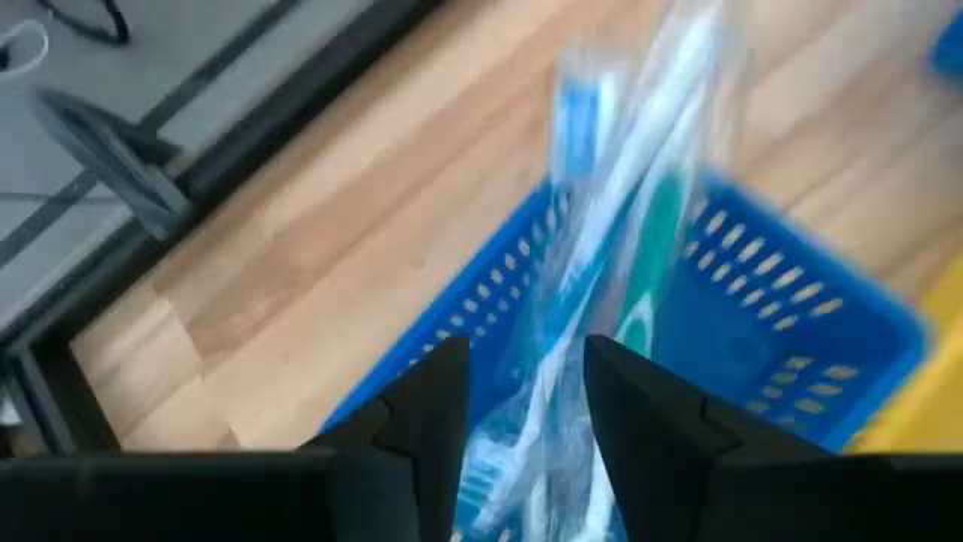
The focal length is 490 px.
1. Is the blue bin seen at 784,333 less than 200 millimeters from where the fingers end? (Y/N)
Y
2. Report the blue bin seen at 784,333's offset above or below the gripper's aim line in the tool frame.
23 millimeters down
